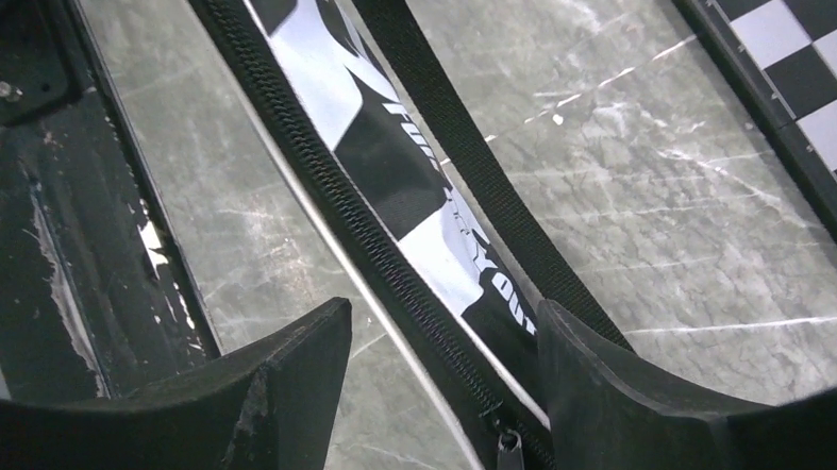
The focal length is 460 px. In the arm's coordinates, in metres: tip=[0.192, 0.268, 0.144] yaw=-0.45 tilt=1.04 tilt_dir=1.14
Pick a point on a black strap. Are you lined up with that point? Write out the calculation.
Black strap: at (539, 255)
Where the gripper would land, going straight down: (441, 310)
Gap right in the picture ≈ 0.047 m
Gap up in the picture ≈ 0.036 m
Picture right, in the arm's axes = (cos(yaw), sin(yaw)) = (cos(-0.45), sin(-0.45)) = (0.900, -0.435)
Picture up, in the arm's axes = (-sin(yaw), cos(yaw)) = (0.435, 0.900)
Move = gap right × picture right + gap up × picture up = 0.047 × (0.900, -0.435) + 0.036 × (0.435, 0.900) = (0.058, 0.012) m
Target = tip + move = (0.192, 0.268) + (0.058, 0.012) = (0.250, 0.280) m
Distance to move = √(0.058² + 0.012²) = 0.059 m
Lined up (within 0.02 m)? 0.059 ≥ 0.02, so no
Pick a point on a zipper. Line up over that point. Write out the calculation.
Zipper: at (252, 66)
Where the gripper would land, going straight down: (441, 310)
Gap right in the picture ≈ -0.051 m
Gap up in the picture ≈ 0.066 m
Picture right, in the arm's axes = (cos(yaw), sin(yaw)) = (cos(-0.45), sin(-0.45)) = (0.900, -0.435)
Picture up, in the arm's axes = (-sin(yaw), cos(yaw)) = (0.435, 0.900)
Move = gap right × picture right + gap up × picture up = -0.051 × (0.900, -0.435) + 0.066 × (0.435, 0.900) = (-0.017, 0.082) m
Target = tip + move = (0.192, 0.268) + (-0.017, 0.082) = (0.175, 0.350) m
Distance to move = √((-0.017)² + 0.082²) = 0.084 m
Lined up before the move (within 0.02 m)? 0.084 ≥ 0.02, so no
